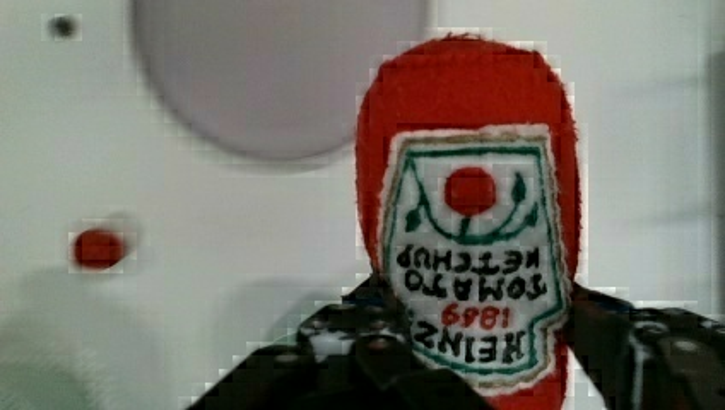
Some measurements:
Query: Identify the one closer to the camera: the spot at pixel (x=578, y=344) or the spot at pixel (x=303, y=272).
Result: the spot at pixel (x=578, y=344)
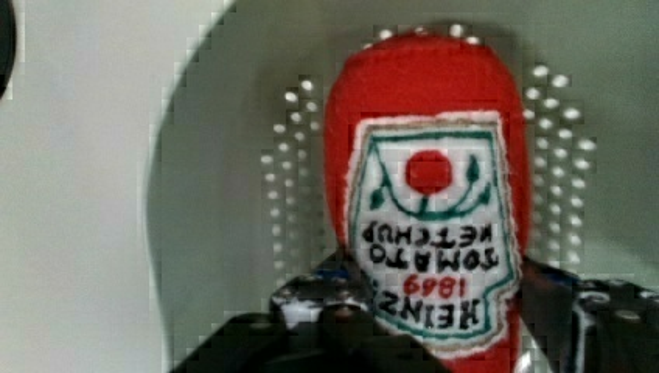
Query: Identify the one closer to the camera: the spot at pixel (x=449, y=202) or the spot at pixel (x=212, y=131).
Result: the spot at pixel (x=449, y=202)
